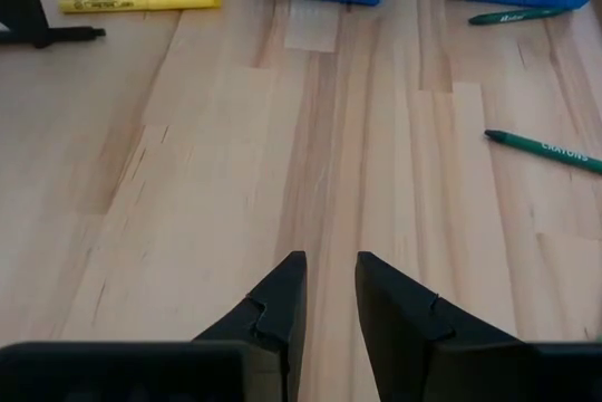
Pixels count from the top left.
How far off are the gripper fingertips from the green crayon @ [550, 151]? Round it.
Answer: Looks like 9in.
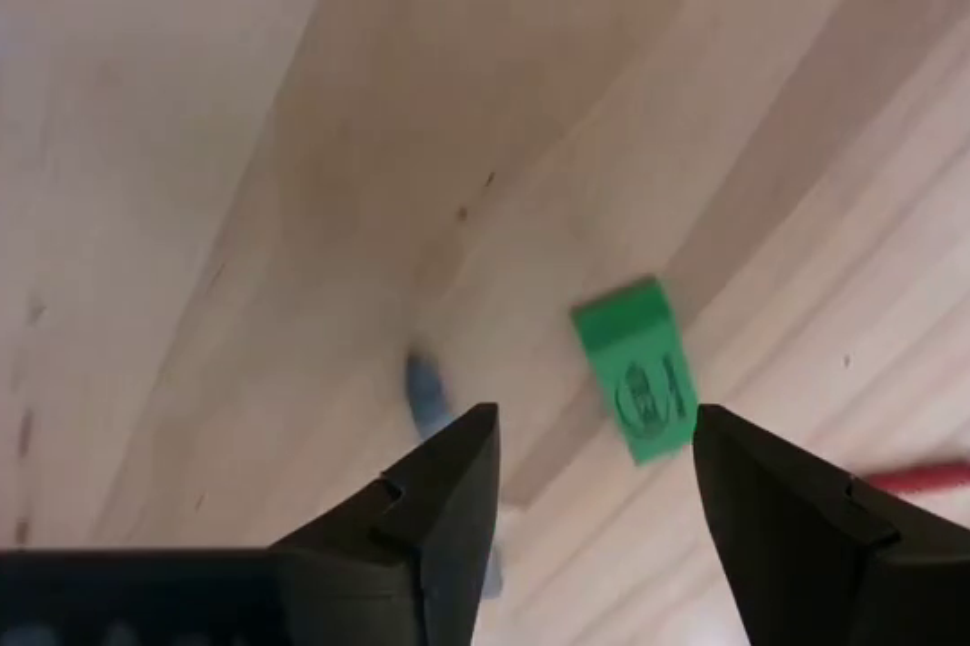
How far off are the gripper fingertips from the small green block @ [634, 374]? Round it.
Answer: Looks like 1in.
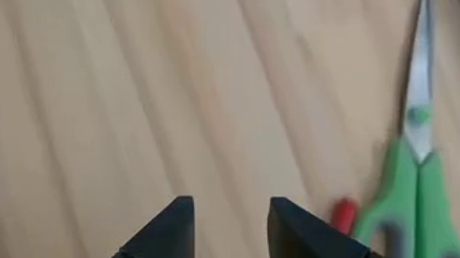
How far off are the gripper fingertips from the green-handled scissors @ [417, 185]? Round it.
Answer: Looks like 5in.
